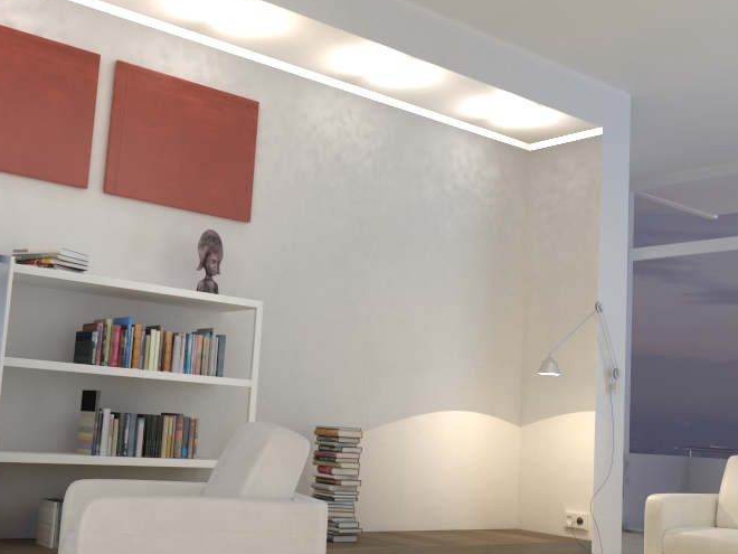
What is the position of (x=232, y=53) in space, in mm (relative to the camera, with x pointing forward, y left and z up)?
(6343, 880, 1434)

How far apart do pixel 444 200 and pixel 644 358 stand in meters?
6.98

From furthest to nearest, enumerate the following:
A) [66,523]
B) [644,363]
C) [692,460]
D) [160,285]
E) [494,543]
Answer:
[644,363] > [692,460] > [494,543] > [160,285] > [66,523]

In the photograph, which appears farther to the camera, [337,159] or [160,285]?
[337,159]

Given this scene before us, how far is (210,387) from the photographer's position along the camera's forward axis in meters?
6.04

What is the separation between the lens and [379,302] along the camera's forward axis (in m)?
6.99

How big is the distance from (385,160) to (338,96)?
58 centimetres

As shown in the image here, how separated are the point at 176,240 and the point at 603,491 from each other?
365cm

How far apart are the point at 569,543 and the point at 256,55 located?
3989 millimetres

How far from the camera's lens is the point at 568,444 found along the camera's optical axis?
7458 mm

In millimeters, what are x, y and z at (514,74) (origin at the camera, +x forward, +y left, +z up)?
(7032, -1022, 1421)

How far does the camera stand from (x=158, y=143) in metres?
5.90

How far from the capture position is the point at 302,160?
21.8 ft

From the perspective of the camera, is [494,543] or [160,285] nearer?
[160,285]

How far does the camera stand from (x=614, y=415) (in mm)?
7465

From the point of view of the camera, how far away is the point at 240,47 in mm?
6384

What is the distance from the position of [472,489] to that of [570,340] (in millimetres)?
1346

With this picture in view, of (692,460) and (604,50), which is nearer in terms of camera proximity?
(604,50)

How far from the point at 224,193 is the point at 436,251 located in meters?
1.89

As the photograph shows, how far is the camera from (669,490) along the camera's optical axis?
1054 centimetres

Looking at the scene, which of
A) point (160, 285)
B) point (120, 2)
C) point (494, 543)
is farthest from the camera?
point (494, 543)

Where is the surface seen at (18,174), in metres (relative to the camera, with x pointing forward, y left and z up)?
(5.33, 1.91, 0.56)

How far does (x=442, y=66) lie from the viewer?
21.5 feet
